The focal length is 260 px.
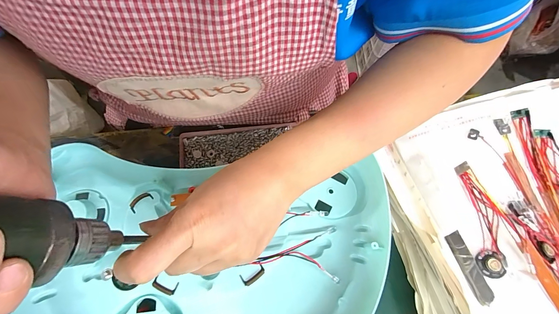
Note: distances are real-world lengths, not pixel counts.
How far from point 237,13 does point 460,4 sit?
0.474 ft

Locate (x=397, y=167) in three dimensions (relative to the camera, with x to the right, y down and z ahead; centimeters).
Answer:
(14.4, 1.3, 31.2)

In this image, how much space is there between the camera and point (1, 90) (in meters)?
0.181

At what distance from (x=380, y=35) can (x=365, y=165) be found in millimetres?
122

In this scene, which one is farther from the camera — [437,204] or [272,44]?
[437,204]

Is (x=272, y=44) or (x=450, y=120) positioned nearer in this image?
(x=272, y=44)

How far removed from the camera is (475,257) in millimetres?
277

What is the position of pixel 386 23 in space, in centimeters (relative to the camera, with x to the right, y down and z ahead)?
(8.5, -10.7, 20.4)

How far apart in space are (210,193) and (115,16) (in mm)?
112

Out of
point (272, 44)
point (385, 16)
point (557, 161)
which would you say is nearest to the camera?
point (272, 44)

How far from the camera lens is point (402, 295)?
28.1 cm

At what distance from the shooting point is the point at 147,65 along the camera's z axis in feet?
0.543

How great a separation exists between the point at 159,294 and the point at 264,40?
230 millimetres

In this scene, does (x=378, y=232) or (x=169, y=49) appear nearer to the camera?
(x=169, y=49)

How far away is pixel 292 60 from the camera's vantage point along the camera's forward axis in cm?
17.8

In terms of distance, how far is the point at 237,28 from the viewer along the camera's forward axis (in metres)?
0.145

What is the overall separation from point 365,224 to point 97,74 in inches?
9.97

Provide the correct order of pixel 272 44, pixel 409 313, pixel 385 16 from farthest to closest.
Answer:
pixel 409 313 → pixel 385 16 → pixel 272 44

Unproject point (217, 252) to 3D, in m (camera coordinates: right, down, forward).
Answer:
(-0.037, 0.058, 0.154)

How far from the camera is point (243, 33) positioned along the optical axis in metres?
0.149

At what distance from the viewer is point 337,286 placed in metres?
0.230

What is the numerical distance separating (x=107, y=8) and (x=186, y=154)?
0.202 metres

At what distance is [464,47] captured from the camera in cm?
18.8
